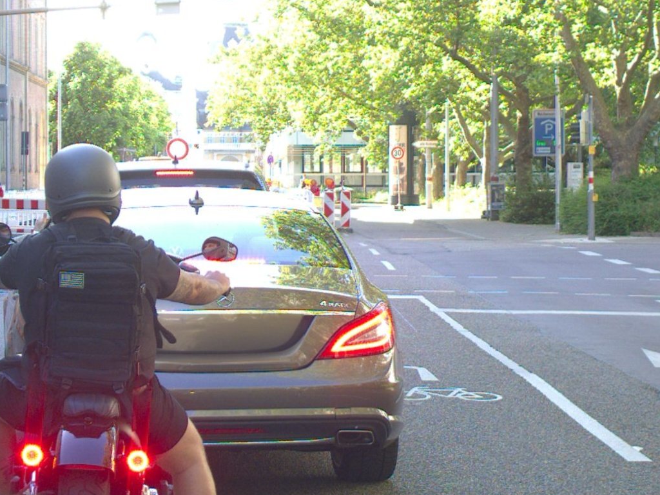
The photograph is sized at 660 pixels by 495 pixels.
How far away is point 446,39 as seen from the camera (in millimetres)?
72418

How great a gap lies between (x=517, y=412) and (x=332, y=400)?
470cm

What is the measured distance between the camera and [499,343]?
65.6 feet

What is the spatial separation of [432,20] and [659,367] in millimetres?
57816

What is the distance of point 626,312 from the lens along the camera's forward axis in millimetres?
25060

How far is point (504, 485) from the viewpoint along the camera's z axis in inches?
430

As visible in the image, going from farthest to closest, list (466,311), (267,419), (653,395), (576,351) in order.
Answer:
(466,311), (576,351), (653,395), (267,419)

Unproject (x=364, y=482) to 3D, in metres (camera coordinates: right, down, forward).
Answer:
(0.16, 1.08, 10.22)

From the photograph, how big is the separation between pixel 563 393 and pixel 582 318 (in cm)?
841

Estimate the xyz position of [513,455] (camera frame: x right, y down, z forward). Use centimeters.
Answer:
(99, 112, 1203)

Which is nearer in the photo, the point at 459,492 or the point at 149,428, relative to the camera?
the point at 149,428

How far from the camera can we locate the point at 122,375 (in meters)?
7.07

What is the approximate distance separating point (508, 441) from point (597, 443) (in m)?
0.51

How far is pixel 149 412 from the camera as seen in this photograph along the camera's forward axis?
7.14 metres

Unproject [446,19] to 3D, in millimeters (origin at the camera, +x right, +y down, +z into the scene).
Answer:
(3732, -7214, 70360)

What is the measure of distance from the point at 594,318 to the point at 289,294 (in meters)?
14.4

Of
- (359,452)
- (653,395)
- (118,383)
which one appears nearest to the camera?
(118,383)

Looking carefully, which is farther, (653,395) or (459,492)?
(653,395)

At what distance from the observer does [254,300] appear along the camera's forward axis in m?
9.67

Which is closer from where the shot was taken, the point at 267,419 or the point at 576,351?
the point at 267,419

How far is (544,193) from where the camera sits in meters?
71.7

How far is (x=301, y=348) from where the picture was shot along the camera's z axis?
9.63 m

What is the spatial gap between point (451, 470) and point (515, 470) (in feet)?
1.09
